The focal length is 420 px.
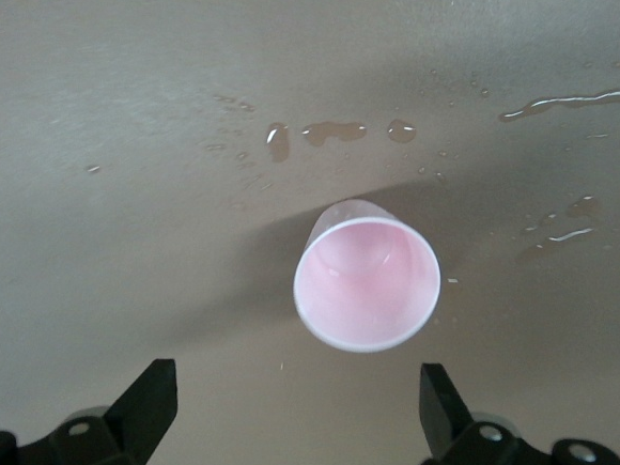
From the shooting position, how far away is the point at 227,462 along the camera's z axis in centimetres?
36.6

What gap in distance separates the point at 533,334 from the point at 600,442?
0.446ft

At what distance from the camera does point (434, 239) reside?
30.0 centimetres

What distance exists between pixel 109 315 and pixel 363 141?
23.0 cm

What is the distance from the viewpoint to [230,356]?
1.087 feet

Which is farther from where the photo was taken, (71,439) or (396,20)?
(396,20)

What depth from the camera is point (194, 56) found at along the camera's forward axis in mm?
260

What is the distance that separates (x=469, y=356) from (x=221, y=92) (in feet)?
0.90

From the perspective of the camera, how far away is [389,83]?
26.5 cm

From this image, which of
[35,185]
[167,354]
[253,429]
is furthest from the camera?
[253,429]

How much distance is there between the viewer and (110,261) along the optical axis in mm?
305

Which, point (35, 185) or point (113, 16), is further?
point (35, 185)

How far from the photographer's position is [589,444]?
9.6 cm

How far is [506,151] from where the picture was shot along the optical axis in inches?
10.97

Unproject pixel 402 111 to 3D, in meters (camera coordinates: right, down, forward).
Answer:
(0.061, -0.080, 0.271)

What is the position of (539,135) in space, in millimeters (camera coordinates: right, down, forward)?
(156, -66, 275)

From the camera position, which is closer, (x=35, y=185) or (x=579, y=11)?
(x=579, y=11)

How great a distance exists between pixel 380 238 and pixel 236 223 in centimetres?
10.2

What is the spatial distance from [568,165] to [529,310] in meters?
0.12

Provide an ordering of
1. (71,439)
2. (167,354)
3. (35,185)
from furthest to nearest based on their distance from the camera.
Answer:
1. (167,354)
2. (35,185)
3. (71,439)

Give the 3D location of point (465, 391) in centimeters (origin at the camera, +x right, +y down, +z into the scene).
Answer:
(13.1, 13.4, 34.2)

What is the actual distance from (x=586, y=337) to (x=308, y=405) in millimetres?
233

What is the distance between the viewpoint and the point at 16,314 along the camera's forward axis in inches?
12.57
